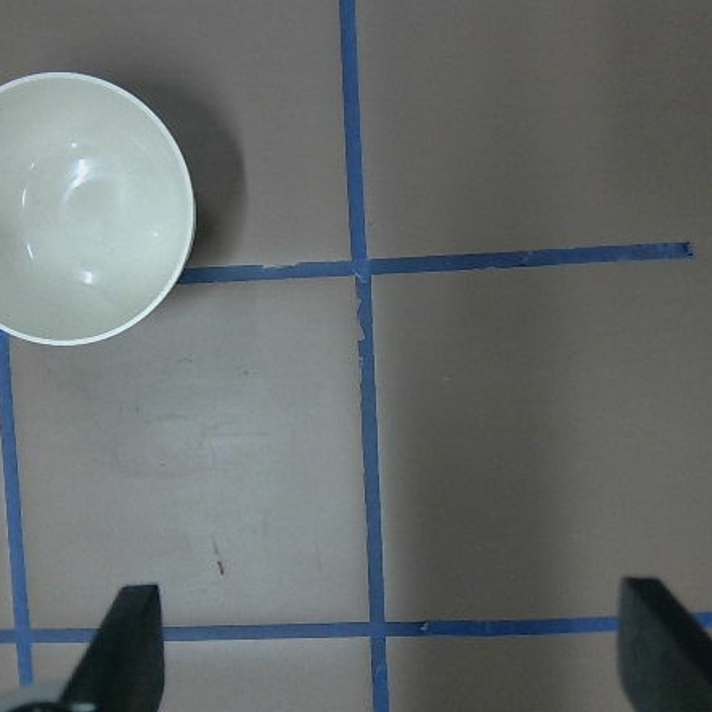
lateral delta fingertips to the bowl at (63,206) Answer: Roughly 18.2 cm left.
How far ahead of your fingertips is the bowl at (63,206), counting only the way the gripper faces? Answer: 32.8 cm forward.
